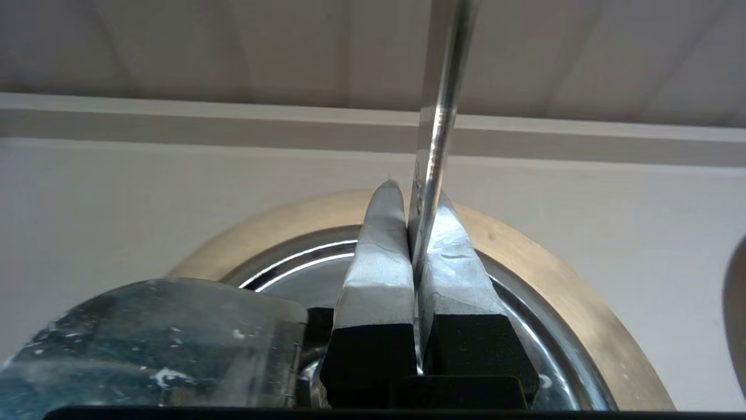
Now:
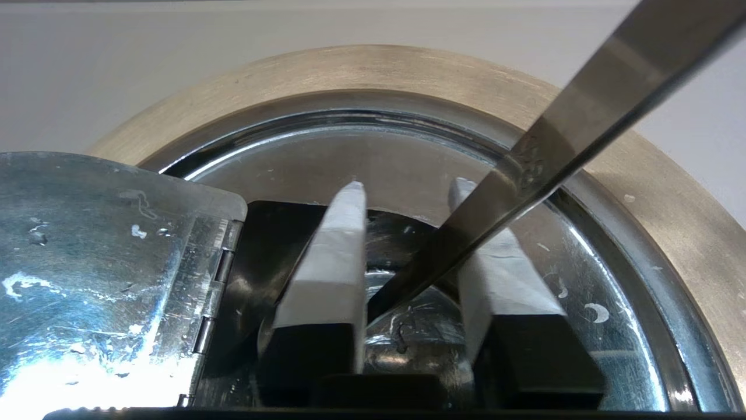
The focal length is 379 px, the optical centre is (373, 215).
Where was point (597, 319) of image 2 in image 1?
[544, 385]
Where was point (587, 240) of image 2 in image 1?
[536, 331]
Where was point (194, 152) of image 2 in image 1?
[265, 271]
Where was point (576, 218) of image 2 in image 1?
[528, 317]
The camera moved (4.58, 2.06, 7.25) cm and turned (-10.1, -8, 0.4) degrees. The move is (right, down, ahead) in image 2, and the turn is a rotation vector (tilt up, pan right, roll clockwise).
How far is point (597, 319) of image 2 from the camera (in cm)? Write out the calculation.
In image 1: (544, 385)
Lens distortion: small
With the camera's turn undone = (544, 385) rotated by (10.1, 8, -0.4) degrees = (600, 318)
Shift in x = 600 - 597 = 3 px, too small to triangulate
Estimated depth ≈ 13.4 cm
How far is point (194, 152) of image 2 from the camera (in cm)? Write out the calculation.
In image 1: (265, 271)
Lens distortion: small
With the camera's turn undone = (265, 271) rotated by (10.1, 8, -0.4) degrees = (321, 204)
Shift in x = 321 - 194 = 127 px
Pixels from centre = 321 - 373 = -52 px
Depth = (focal length * move right - pixels from centre * move ahead) / shift = (379 * 4.58 - (-52) * 7.25) / 127 = (1735.82 - (-377)) / 127 = 2112.82 / 127 = 16.6 cm
